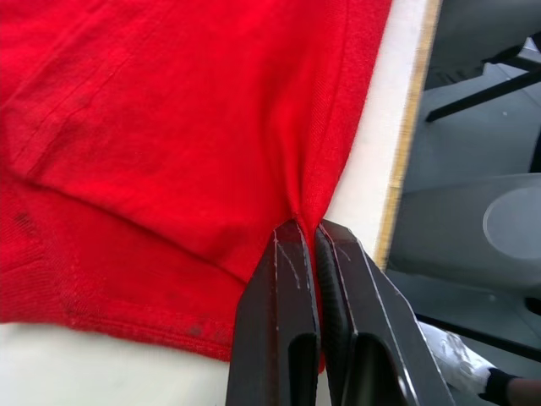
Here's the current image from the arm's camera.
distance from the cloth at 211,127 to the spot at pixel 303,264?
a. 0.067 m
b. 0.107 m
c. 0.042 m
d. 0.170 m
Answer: a. 0.067 m
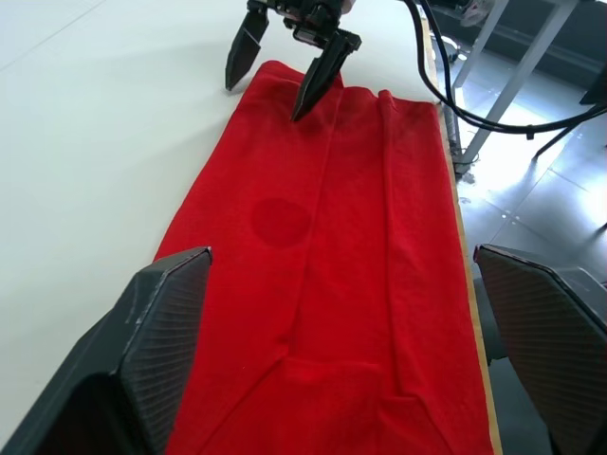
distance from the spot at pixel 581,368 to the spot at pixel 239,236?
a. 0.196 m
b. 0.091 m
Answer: a. 0.196 m
